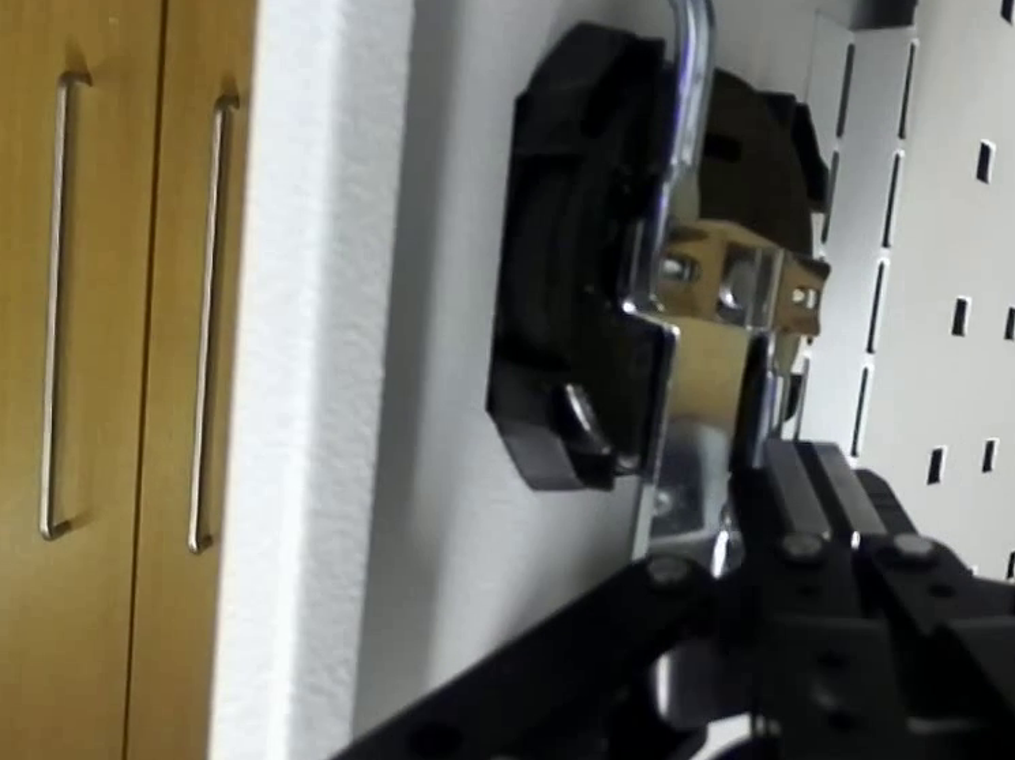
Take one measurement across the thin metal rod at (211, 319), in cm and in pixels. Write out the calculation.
Real size ~ 67.5 cm
Edge pixels: (198, 553), (225, 94)
Size in the image = sqrt((225 - 198)**2 + (553 - 94)**2) = 460 px
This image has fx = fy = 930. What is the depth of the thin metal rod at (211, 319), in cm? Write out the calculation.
Depth = focal length * real size / size in the image = 930 * 67.5 / 460 = 136.5 cm
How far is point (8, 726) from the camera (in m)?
1.48
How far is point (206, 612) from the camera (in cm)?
140.6
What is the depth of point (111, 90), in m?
1.35
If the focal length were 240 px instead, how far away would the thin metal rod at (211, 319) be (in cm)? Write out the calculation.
Depth = focal length * real size / size in the image = 240 * 67.5 / 460 = 35.2 cm
